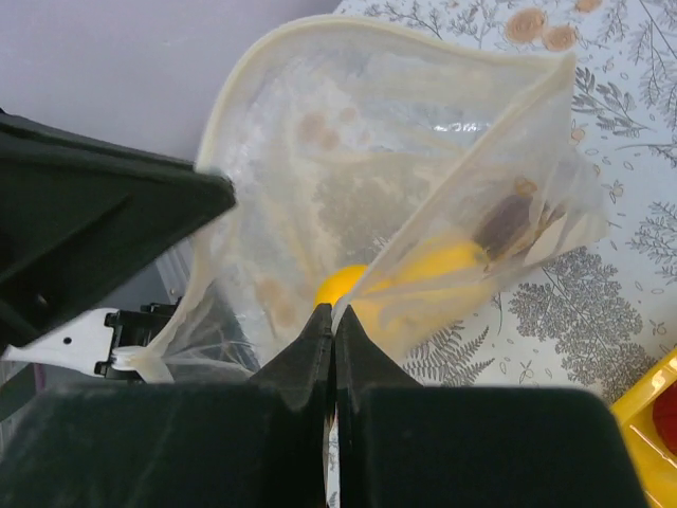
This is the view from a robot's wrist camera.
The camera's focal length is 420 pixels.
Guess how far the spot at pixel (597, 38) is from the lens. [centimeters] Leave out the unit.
38.0
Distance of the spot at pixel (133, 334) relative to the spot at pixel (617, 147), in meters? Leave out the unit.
0.472
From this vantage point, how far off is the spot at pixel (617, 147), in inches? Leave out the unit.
13.8
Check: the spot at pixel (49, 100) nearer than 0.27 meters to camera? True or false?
false
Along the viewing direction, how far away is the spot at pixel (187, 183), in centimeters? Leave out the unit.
14.8
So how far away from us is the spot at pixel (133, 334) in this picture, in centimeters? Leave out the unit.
40.3
